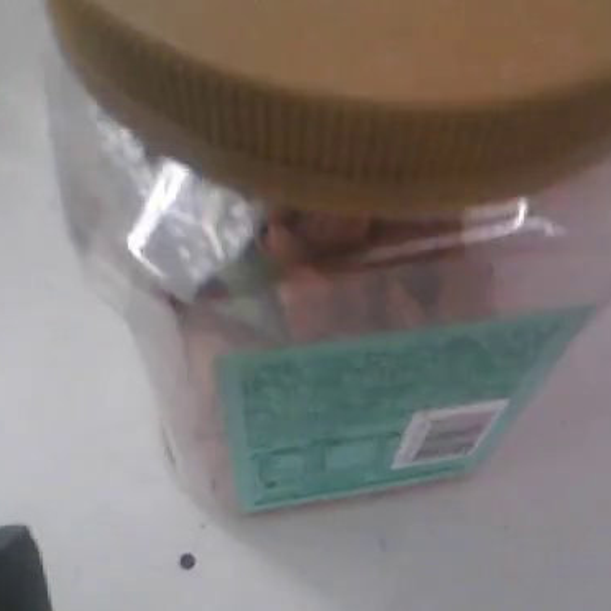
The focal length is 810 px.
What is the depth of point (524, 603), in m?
0.220
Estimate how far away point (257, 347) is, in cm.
12.1
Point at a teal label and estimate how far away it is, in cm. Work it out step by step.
Location: (380, 411)
Opposite edges: (226, 434), (532, 393)
Size in pixels = sqrt((532 - 226)^2 + (434 - 393)^2) = 309 px
Actual size: about 6.0 cm
Distance from the camera = focal length * actual size / size in pixels = 810 * 6.0 / 309 = 15.7 cm
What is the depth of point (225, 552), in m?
0.218
